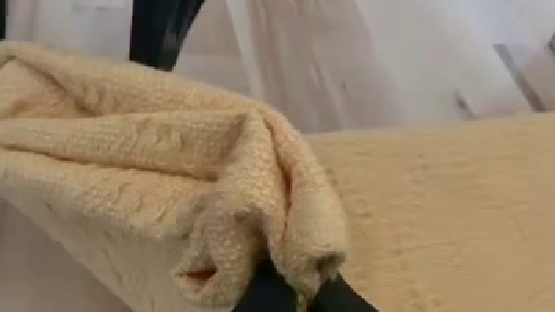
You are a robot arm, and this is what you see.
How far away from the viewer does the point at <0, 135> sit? about 0.136 meters
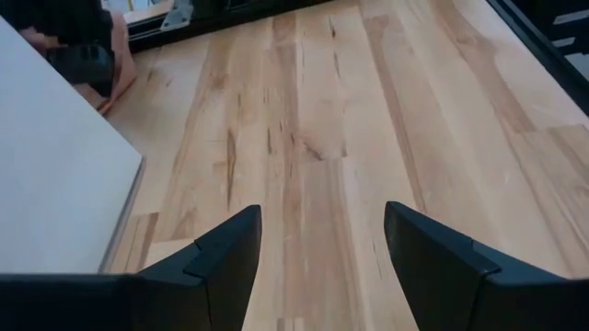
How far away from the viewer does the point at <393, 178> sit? about 0.241 meters
